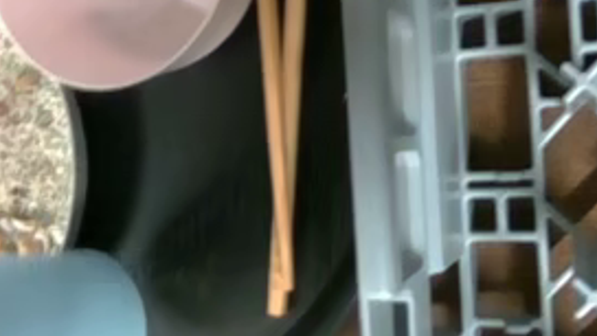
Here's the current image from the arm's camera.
Where along the depth axis is the spot at x=404, y=247, counting from the camera, in inches?
Estimated at 8 inches.
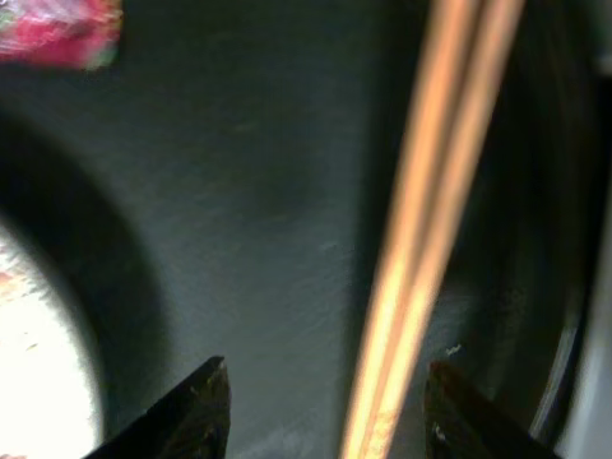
Where along the depth axis is the spot at x=578, y=130, counting from the camera, in inches?
Estimated at 5 inches.
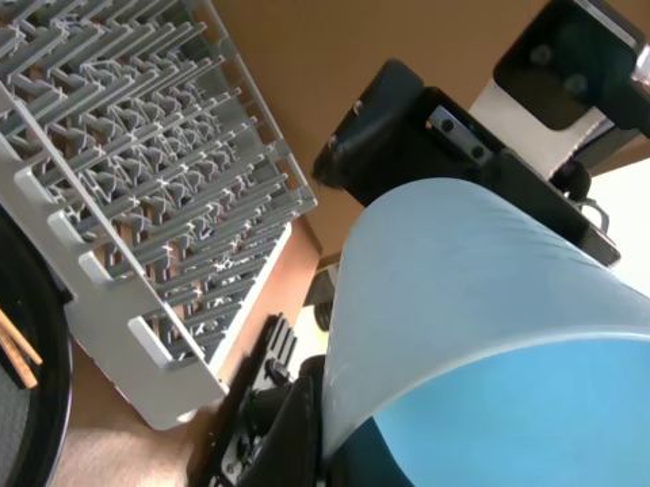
Where along the depth axis is the spot at x=350, y=418, counting from the camera, in inches?
Estimated at 3 inches.
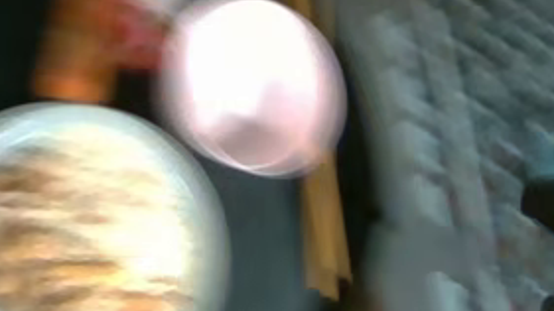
Where along the depth axis is the spot at x=487, y=71, counting from the camera, in inches?
Estimated at 23 inches.
